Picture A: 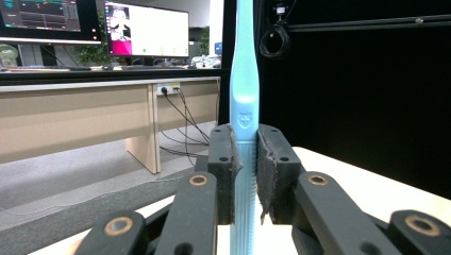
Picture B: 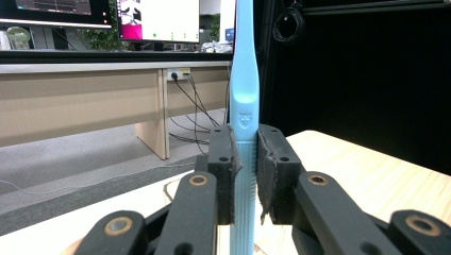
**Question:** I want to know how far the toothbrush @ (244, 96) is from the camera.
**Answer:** About 9.5 cm.

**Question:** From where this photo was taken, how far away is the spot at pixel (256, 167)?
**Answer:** About 10.7 cm.

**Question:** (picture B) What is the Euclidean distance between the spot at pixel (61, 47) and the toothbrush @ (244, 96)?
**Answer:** About 185.0 cm.

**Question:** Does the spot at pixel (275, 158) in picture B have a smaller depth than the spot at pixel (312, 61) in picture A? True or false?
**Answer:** True.

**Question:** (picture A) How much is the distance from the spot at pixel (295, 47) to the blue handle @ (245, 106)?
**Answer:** About 121.3 cm.

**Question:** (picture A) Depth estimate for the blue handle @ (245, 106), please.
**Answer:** About 9.6 cm.

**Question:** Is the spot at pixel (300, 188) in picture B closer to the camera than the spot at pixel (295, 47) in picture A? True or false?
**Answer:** True.

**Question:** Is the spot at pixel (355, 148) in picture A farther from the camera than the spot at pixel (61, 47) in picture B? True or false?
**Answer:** False.

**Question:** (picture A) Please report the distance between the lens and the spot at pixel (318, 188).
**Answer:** About 6.7 cm.

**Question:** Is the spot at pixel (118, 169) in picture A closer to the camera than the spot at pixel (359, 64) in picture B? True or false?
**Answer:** False.

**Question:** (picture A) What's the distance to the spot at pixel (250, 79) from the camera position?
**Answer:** About 9.4 cm.

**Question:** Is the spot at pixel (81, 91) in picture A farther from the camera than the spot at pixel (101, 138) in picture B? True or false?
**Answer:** False.

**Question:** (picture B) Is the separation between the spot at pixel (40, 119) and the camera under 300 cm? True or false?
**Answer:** True.

